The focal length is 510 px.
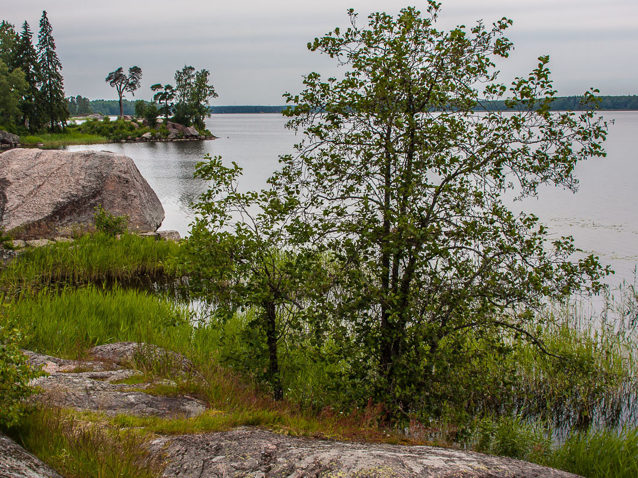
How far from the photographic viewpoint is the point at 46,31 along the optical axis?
7700 centimetres

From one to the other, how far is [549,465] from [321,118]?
15.7ft

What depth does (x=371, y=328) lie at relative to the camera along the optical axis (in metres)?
5.90

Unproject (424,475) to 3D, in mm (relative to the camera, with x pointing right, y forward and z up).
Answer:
(711, 3445, -1594)

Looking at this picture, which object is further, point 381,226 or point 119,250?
point 119,250

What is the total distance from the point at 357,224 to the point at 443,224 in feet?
3.65

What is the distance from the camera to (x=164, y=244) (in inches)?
622

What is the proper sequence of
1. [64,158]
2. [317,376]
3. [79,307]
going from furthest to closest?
[64,158] > [79,307] > [317,376]

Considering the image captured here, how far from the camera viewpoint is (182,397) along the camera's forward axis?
216 inches

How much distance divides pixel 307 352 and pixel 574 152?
13.0 ft

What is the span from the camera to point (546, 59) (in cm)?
562

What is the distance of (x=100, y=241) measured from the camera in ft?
50.0

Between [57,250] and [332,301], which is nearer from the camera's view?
[332,301]

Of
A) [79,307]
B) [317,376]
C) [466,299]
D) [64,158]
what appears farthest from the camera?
[64,158]

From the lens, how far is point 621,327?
34.8 ft

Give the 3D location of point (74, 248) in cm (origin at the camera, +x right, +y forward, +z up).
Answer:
(-689, 1421, -28)

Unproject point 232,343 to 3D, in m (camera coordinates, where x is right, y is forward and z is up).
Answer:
(-1.26, 7.40, -1.53)

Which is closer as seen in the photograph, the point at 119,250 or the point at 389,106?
the point at 389,106

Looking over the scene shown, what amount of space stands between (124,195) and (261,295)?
13774 millimetres

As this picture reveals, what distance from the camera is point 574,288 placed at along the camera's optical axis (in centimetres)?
546

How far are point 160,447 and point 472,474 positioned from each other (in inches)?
90.2

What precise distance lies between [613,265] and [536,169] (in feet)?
35.3

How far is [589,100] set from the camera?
574 centimetres
